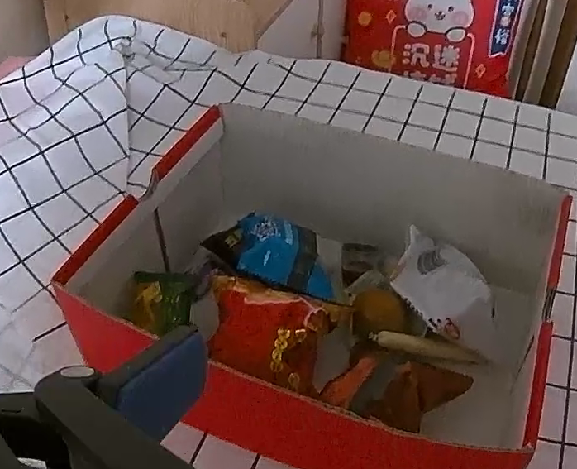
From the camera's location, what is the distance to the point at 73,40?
65.4 centimetres

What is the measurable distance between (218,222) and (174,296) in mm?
147

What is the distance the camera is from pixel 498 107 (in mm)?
649

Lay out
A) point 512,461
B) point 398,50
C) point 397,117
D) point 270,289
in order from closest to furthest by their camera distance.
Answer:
point 512,461 → point 270,289 → point 397,117 → point 398,50

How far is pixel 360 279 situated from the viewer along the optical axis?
448mm

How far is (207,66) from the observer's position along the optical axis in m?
0.708

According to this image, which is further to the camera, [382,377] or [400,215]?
[400,215]

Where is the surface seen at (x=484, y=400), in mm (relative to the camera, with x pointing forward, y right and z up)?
(391, 127, -113)

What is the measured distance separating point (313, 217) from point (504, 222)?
5.99 inches

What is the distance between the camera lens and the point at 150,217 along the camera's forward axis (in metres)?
0.418

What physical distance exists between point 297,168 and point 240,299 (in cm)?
13.5

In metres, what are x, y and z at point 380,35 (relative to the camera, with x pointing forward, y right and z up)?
(1.098, 0.164, 0.366)

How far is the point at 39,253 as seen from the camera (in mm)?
497

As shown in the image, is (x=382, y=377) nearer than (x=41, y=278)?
Yes

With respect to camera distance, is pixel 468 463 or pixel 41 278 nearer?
pixel 468 463

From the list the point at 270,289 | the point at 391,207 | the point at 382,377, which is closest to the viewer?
the point at 382,377

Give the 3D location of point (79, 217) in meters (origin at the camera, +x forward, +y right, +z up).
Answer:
(0.527, -0.185, 0.012)

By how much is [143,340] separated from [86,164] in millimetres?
306

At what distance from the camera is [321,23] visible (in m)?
0.988

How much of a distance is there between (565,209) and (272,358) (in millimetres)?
213

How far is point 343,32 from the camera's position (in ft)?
3.746

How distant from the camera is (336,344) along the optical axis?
41.9cm

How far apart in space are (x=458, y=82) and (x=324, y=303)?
82.5cm
